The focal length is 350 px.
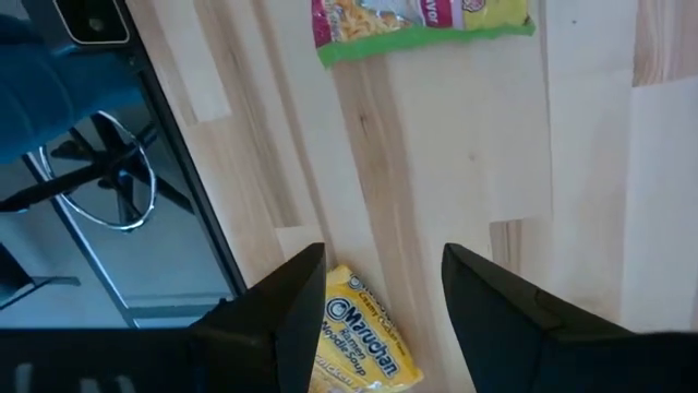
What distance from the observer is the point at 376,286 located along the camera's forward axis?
1.035 feet

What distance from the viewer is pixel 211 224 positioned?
33.2 centimetres

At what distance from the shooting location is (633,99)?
20.8cm

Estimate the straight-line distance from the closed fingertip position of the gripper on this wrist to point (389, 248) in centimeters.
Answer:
18.8

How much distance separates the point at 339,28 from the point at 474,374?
7.34 inches

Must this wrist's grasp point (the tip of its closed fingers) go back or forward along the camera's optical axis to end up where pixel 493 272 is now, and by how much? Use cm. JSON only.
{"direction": "back", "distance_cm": 2.6}

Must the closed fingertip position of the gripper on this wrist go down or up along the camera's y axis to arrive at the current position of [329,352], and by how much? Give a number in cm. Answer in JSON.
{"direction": "down", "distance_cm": 11.7}

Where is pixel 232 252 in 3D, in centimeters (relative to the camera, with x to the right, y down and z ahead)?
(-11.8, 5.2, 34.2)

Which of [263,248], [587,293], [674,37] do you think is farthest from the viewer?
[263,248]

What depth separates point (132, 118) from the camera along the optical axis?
3.755ft

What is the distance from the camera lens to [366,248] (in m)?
0.300

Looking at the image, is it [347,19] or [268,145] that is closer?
[347,19]

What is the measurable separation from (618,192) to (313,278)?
0.788 ft

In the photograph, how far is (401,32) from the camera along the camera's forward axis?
0.198m

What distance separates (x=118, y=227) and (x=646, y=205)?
5.171ft

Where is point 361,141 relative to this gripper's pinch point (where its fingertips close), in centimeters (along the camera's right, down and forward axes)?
(-0.5, -6.1, 15.1)

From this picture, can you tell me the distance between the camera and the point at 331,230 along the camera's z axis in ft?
0.989

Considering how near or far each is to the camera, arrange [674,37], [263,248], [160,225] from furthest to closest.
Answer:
[160,225] > [263,248] > [674,37]

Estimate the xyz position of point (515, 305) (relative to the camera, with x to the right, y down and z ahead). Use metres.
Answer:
(0.031, 0.020, 0.066)

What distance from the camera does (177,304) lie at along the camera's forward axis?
1.534 metres

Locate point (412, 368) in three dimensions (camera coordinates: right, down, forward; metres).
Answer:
(0.054, 0.156, 0.322)

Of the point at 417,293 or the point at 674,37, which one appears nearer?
the point at 674,37

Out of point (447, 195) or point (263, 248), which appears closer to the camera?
point (447, 195)

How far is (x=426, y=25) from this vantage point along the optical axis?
0.189 m

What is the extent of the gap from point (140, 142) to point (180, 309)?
30.53 inches

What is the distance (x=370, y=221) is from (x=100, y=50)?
228 mm

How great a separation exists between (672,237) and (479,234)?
4.92 inches
